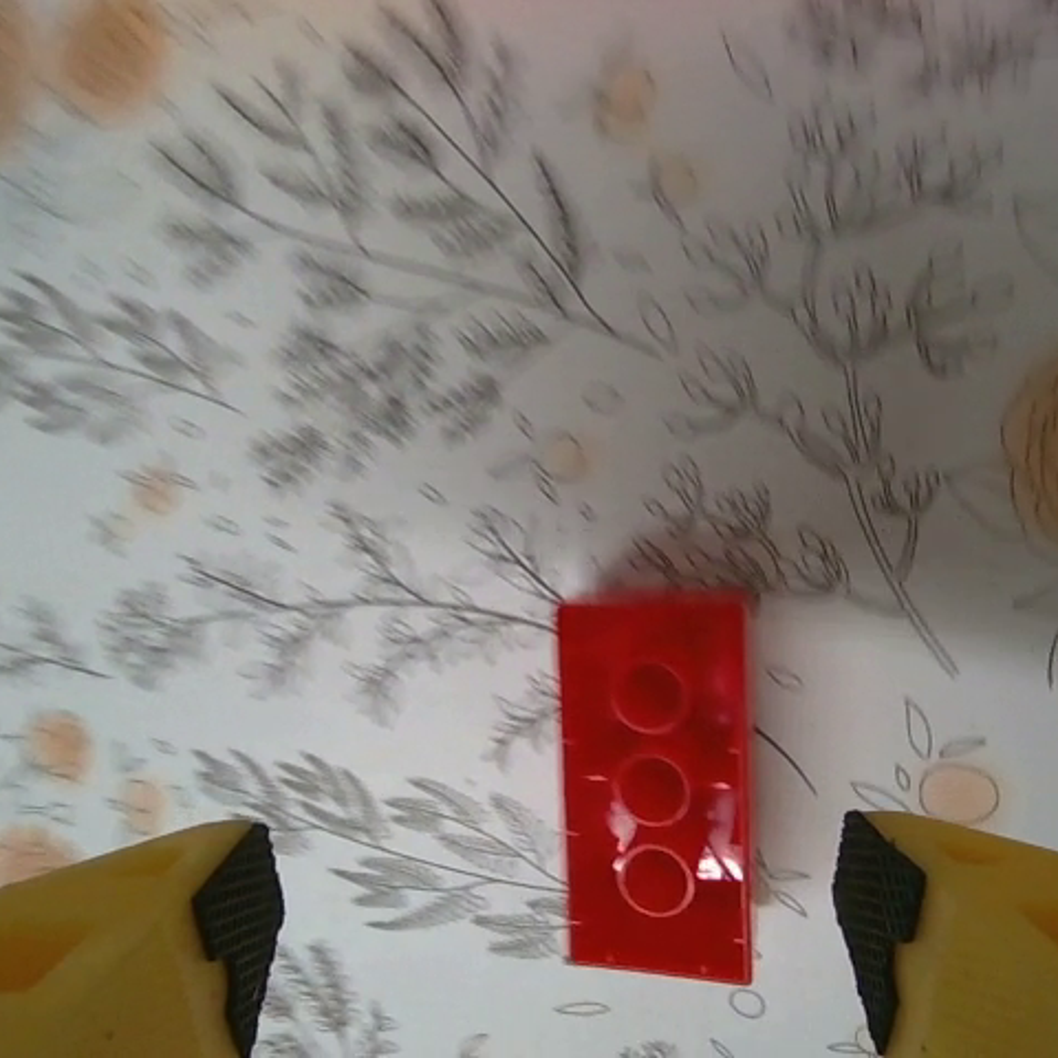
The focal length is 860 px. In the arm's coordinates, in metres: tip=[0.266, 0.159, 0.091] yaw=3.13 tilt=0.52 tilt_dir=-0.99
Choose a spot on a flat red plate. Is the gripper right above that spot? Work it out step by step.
Flat red plate: pixel (655, 781)
Going straight down, the gripper lands at: (650, 735)
Gap right in the picture ≈ 0.000 m
Gap up in the picture ≈ -0.007 m
Picture right, in the arm's axes = (cos(yaw), sin(yaw)) = (cos(3.13), sin(3.13)) = (-1.000, 0.012)
Picture up, in the arm's axes = (-sin(yaw), cos(yaw)) = (-0.012, -1.000)
Move = gap right × picture right + gap up × picture up = 0.000 × (-1.000, 0.012) + (-0.007) × (-0.012, -1.000) = (0.000, 0.007) m
Goal = tip + move = (0.266, 0.159) + (0.000, 0.007) = (0.266, 0.166) m
Length of the move = √(0.000² + 0.007²) = 0.007 m
Lined up (within 0.02 m)? 0.007 < 0.02, so yes
